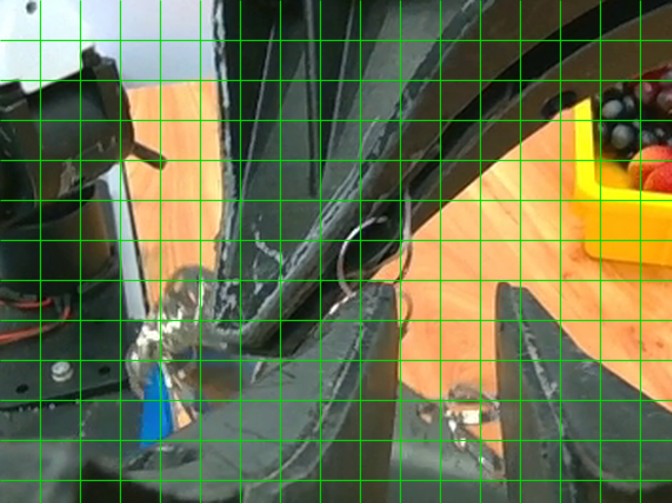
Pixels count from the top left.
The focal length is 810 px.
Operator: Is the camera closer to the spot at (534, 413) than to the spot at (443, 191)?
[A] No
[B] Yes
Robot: B
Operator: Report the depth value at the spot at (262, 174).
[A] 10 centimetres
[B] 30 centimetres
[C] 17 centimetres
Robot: C
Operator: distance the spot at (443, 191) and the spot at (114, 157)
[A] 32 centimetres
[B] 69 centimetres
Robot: A
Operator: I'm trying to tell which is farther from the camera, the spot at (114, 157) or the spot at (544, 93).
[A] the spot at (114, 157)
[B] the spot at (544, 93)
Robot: A
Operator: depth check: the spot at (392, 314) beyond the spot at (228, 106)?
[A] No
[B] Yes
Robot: A
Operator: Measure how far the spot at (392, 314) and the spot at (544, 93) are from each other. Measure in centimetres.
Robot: 5 centimetres.
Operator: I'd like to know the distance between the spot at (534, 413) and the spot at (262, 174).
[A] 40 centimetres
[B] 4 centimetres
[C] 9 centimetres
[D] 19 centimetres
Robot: C
